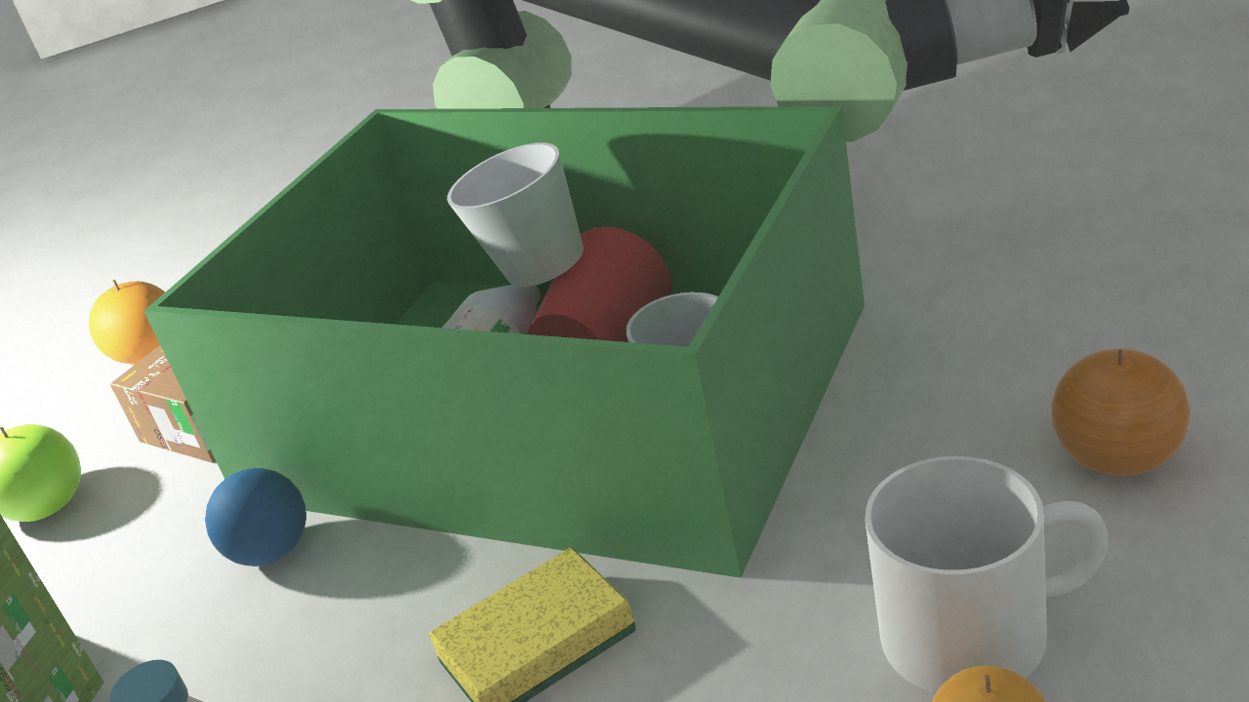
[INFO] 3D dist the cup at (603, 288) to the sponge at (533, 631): 292 mm
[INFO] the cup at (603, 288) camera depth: 972 mm
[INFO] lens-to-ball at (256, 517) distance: 871 mm
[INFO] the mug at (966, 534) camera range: 754 mm
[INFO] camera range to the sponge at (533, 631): 773 mm
